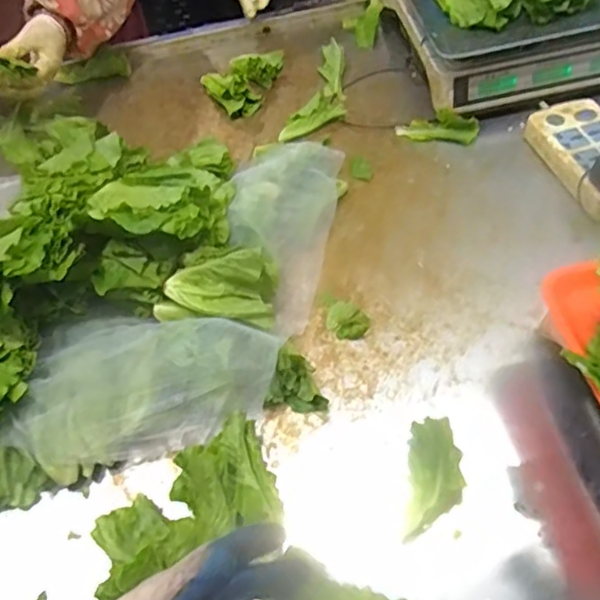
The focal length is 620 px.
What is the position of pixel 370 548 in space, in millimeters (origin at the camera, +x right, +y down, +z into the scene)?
(63, 222, 550)

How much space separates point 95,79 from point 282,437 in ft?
2.304

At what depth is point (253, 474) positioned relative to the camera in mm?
567

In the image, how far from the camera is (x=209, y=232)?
68.9 cm

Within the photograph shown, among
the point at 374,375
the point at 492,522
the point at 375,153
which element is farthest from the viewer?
the point at 375,153

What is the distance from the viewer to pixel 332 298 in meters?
0.711

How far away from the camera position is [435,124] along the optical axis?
2.763 ft

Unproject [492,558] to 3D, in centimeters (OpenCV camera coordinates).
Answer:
(16.8, 22.6, 54.0)

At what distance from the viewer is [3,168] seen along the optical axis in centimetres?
89.7

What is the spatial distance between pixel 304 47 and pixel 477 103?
0.324 meters

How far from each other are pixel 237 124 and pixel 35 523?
0.590 meters

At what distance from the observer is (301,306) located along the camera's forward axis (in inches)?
27.85

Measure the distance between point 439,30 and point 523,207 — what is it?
264mm

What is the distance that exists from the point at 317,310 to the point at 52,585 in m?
0.376

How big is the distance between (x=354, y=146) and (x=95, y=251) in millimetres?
381

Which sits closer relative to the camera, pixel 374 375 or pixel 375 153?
pixel 374 375

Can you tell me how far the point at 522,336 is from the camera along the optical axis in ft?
2.153

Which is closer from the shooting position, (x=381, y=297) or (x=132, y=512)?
(x=132, y=512)

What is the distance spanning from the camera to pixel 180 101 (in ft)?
3.143

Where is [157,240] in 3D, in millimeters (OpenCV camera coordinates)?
(-154, -64, 667)

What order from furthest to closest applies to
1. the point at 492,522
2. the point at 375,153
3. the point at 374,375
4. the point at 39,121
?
the point at 39,121 → the point at 375,153 → the point at 374,375 → the point at 492,522

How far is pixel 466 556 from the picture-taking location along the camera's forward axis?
0.542m

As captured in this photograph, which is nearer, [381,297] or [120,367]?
[120,367]
